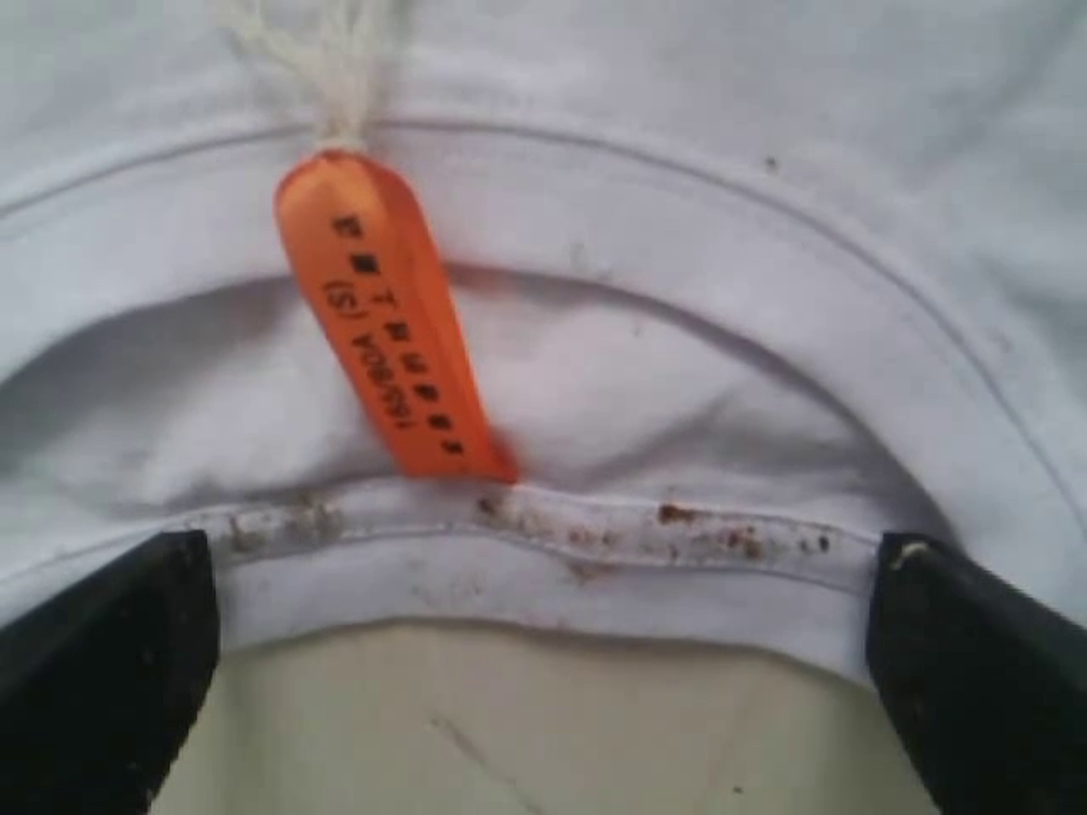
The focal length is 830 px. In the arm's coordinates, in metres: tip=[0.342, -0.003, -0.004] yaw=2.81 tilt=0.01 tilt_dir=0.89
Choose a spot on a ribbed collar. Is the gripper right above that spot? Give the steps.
Ribbed collar: pixel (580, 552)
Going straight down, the gripper lands at: (551, 552)
Offset right in the image ~ 0.005 m
Offset up in the image ~ 0.001 m
Image right, in the arm's axes = (cos(yaw), sin(yaw)) = (cos(2.81), sin(2.81)) = (-0.946, 0.326)
Image up, in the arm's axes = (-sin(yaw), cos(yaw)) = (-0.326, -0.946)
Move = offset right * image right + offset up * image up = 0.005 * (-0.946, 0.326) + 0.001 * (-0.326, -0.946) = (-0.005, 0.001) m
Goal = tip + move = (0.342, -0.003) + (-0.005, 0.001) = (0.337, -0.002) m
Distance to move = sqrt((-0.005)**2 + 0.001**2) = 0.005 m
Lined up (within 0.02 m)? 0.005 < 0.02, so yes
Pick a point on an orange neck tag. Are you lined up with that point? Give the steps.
Orange neck tag: pixel (389, 323)
Going straight down, the gripper lands at: (551, 552)
Offset right in the image ~ -0.021 m
Offset up in the image ~ 0.039 m
Image right, in the arm's axes = (cos(yaw), sin(yaw)) = (cos(2.81), sin(2.81)) = (-0.946, 0.326)
Image up, in the arm's axes = (-sin(yaw), cos(yaw)) = (-0.326, -0.946)
Move = offset right * image right + offset up * image up = -0.021 * (-0.946, 0.326) + 0.039 * (-0.326, -0.946) = (0.007, -0.044) m
Goal = tip + move = (0.342, -0.003) + (0.007, -0.044) = (0.349, -0.047) m
Distance to move = sqrt(0.007**2 + (-0.044)**2) = 0.045 m
Lined up (within 0.02 m)? 0.045 >= 0.02, so no
